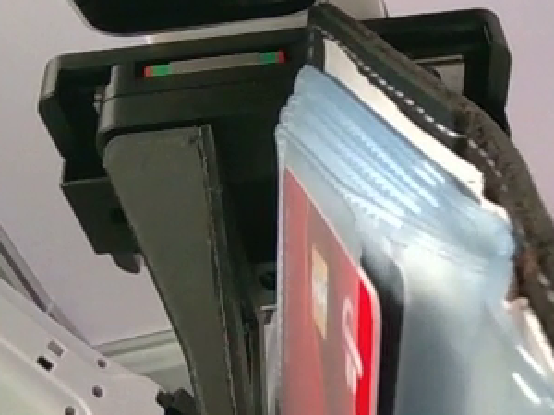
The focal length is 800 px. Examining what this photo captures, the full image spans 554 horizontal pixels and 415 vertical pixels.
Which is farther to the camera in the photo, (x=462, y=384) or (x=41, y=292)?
(x=41, y=292)

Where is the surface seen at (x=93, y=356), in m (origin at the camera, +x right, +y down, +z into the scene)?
(-0.093, 0.077, 0.414)

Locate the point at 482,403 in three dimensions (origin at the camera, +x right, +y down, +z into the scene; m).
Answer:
(0.020, 0.019, 0.075)

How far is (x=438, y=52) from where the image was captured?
0.176 metres

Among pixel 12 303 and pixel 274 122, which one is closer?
pixel 274 122

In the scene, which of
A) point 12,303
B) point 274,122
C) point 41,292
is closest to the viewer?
point 274,122

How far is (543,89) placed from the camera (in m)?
0.595

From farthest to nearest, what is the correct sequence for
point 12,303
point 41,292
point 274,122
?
point 41,292, point 12,303, point 274,122

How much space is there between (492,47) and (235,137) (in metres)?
0.059

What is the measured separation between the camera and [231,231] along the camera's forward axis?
0.503 ft

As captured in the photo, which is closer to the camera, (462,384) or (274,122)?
(462,384)

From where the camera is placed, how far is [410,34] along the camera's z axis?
6.90 inches

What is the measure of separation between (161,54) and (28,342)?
257 mm

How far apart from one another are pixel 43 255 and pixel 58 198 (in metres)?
0.068

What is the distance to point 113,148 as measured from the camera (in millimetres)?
159

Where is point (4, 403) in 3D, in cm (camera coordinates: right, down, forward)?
(-12.9, 9.4, 38.5)

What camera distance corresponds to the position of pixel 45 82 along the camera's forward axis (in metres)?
0.179

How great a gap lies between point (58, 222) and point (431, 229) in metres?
0.695

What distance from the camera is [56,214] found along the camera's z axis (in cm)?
74.4

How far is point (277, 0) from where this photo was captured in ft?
0.490

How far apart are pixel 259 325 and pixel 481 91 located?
0.240 feet

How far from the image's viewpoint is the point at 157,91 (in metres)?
0.166
